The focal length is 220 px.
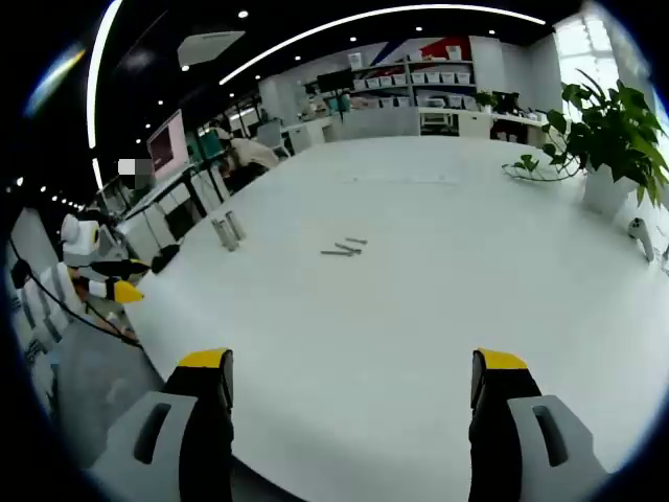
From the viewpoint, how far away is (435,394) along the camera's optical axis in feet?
0.50

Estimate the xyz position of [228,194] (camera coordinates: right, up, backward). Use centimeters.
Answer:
(-131.6, 68.3, -216.5)

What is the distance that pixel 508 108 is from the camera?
2020mm

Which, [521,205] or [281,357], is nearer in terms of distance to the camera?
[281,357]

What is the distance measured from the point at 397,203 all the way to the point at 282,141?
3612 millimetres

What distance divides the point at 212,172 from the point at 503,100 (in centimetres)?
393.4

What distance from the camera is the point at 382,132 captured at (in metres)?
1.01

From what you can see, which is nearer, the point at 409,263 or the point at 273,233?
the point at 409,263

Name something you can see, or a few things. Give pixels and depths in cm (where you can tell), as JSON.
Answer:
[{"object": "metal pins", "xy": [225, 230], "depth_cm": 40.3}, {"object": "cotter pins", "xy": [343, 249], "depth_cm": 33.7}, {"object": "plant", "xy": [606, 136]}]

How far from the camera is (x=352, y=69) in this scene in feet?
12.89

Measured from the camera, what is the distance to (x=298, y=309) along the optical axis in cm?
26.4

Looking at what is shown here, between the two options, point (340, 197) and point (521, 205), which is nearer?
point (521, 205)

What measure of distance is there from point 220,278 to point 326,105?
4.74 metres

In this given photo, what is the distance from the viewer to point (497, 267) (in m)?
0.24

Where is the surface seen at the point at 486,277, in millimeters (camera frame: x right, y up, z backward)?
(175, -28, -235)

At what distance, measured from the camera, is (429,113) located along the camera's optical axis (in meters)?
3.33

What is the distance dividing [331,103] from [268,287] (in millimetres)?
4116

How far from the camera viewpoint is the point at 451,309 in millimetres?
217
